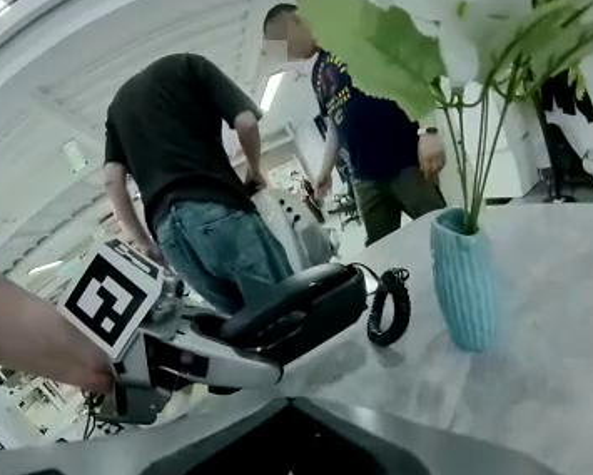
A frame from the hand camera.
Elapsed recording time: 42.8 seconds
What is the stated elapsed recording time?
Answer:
The stated elapsed recording time is 42.8 seconds.
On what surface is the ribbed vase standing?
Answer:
On the grey tabletop.
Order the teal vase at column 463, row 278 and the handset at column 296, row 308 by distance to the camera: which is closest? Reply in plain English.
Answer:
The teal vase.
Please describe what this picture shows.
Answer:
The picture shows a hand-held gripper bearing a black-and-white marker at a black telephone with a coiled cord, beside a ribbed blue vase of artificial-looking flowers on a grey table, with two people standing in a bright room behind.
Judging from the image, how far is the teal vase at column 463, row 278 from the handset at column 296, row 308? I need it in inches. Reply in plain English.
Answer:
Roughly 5.2 inches.
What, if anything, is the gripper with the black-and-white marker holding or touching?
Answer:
The gripper appears to be touching the black telephone.
